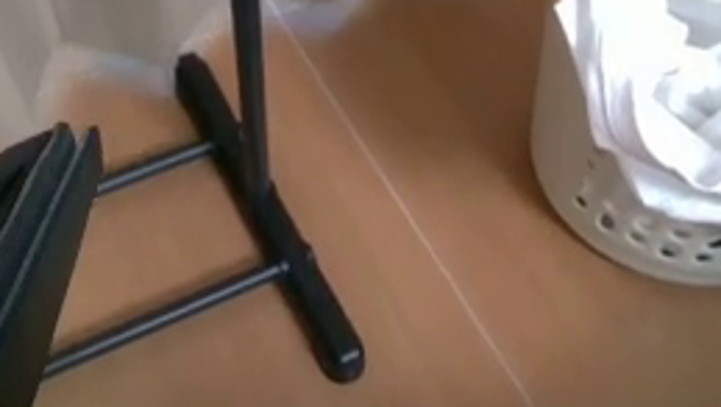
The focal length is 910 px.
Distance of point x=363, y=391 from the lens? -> 84.9 cm
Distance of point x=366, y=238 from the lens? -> 93.8 cm
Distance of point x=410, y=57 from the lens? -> 107.9 cm
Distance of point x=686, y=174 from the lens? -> 59.2 cm
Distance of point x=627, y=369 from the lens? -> 87.6 cm
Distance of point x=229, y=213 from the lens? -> 94.6 cm
